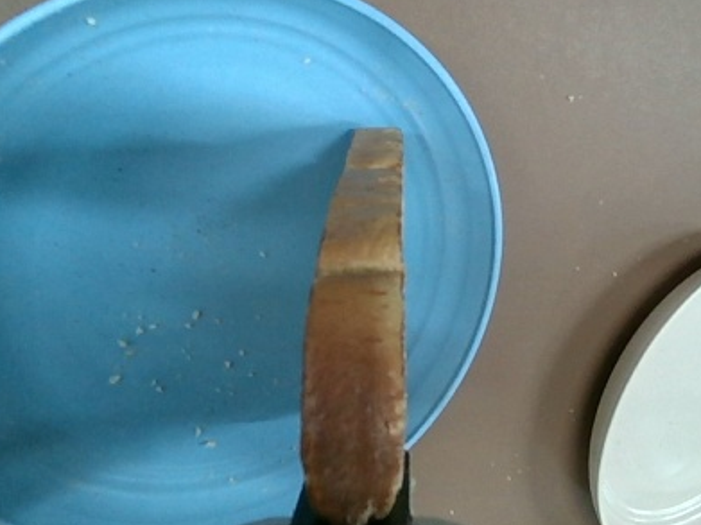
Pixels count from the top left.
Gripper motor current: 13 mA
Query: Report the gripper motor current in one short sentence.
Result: The gripper motor current is 13 mA.
Query: Which is nearer in depth, the spot at pixel (124, 269) or the spot at pixel (332, 309)?
Result: the spot at pixel (332, 309)
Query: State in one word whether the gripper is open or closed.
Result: Closed
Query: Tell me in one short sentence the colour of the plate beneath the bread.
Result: The plate is blue.
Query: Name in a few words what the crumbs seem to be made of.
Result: Bits of bread
Query: How far away does the spot at pixel (149, 357) sit from the point where this was shot (inches)?
Result: 9.7 in
